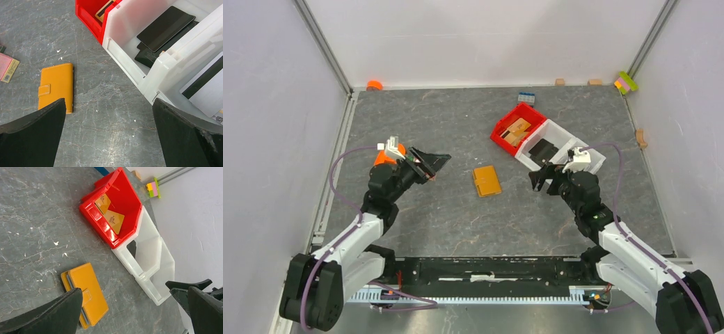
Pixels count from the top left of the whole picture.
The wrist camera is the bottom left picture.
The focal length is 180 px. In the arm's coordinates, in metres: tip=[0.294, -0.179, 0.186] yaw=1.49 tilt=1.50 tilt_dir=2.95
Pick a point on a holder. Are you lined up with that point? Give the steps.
Holder: pixel (87, 293)
Going straight down, the gripper lands at: (17, 324)
Gap right in the image ≈ 0.088 m
Gap up in the image ≈ 0.069 m
Image right, in the arm's axes = (cos(yaw), sin(yaw)) = (cos(1.49), sin(1.49)) = (0.081, 0.997)
Image up, in the arm's axes = (-sin(yaw), cos(yaw)) = (-0.997, 0.081)
Move = gap right × image right + gap up × image up = 0.088 × (0.081, 0.997) + 0.069 × (-0.997, 0.081) = (-0.062, 0.093) m
Target = tip + move = (0.294, -0.179) + (-0.062, 0.093) = (0.232, -0.086) m
Length of the move = √((-0.062)² + 0.093²) = 0.112 m
Lined up (within 0.02 m)? 0.112 ≥ 0.02, so no
